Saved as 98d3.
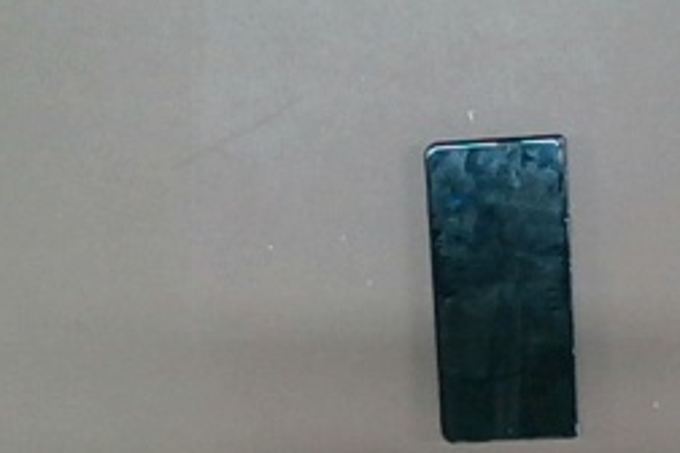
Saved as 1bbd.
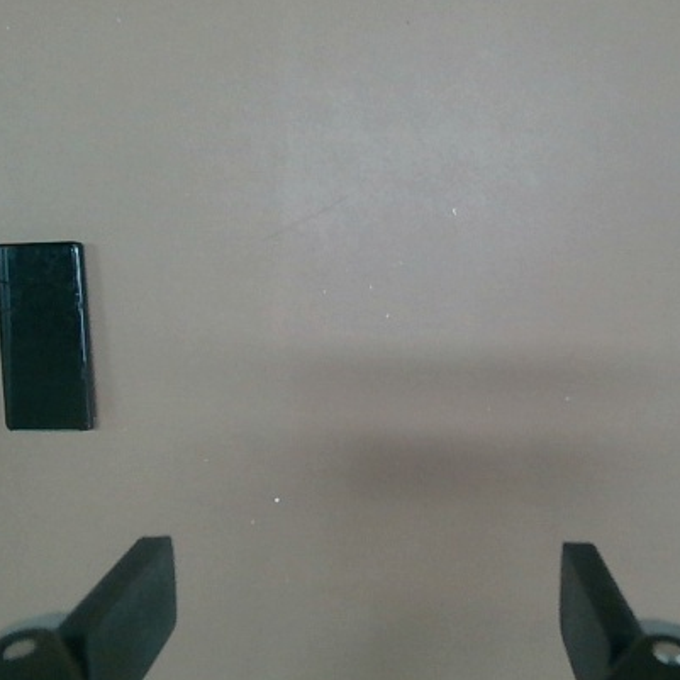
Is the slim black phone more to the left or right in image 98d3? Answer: Right
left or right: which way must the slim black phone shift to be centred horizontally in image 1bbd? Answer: Right
